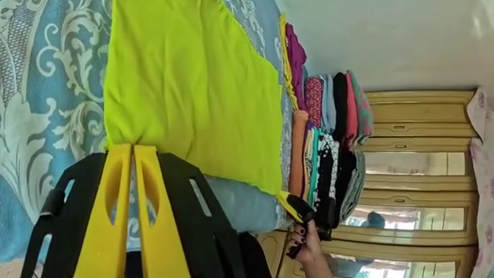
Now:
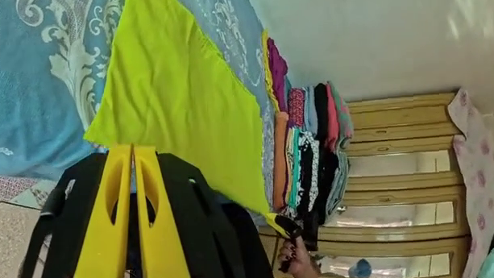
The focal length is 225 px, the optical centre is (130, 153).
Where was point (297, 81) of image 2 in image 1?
[315, 70]
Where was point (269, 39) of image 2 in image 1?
[287, 25]
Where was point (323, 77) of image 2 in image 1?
[343, 66]
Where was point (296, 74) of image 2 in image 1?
[315, 63]
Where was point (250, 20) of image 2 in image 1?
[267, 5]
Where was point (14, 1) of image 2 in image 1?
out of view
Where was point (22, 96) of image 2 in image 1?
out of view
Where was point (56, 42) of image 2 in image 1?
out of view
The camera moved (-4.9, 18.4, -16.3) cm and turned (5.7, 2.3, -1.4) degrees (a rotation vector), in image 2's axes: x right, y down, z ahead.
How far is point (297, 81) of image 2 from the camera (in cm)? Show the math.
In image 1: (315, 70)
Lens distortion: too large to triangulate
Depth ≈ 225.8 cm
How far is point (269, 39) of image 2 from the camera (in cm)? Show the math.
In image 1: (287, 25)
Lens distortion: too large to triangulate
Depth ≈ 160.8 cm
